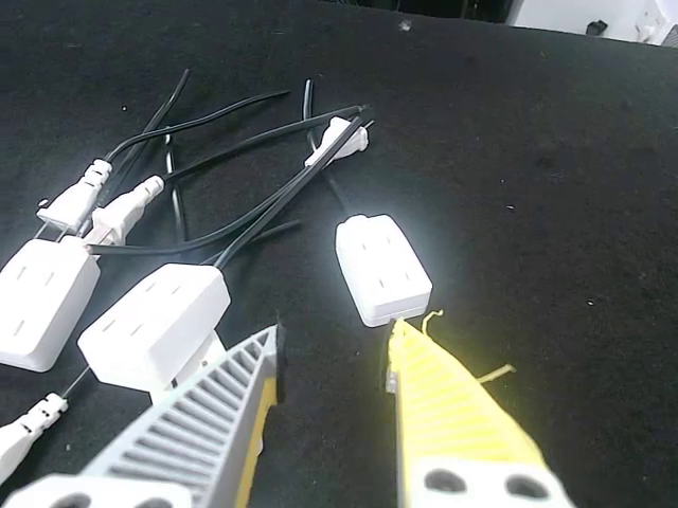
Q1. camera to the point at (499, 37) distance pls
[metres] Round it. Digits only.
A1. 0.38

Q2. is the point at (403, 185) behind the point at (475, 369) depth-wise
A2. Yes

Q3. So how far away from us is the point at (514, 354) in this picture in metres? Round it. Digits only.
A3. 0.21

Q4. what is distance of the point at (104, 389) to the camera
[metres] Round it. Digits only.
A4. 0.19

